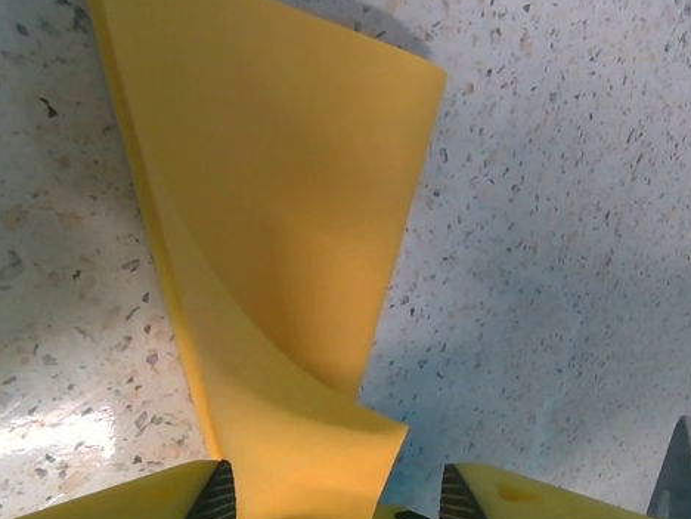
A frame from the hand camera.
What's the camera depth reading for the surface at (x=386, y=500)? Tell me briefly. 19.3 cm or so.
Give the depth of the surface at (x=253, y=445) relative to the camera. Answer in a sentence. The camera is 13.1 cm from the surface at (x=253, y=445).
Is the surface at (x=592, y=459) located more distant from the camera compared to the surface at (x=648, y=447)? no
